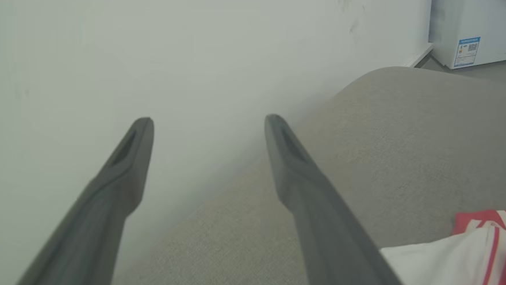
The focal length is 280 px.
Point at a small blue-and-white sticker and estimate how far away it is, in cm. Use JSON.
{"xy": [467, 44], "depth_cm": 101.6}
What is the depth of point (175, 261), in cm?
37.0
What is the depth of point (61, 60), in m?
0.393
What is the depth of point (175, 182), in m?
0.554
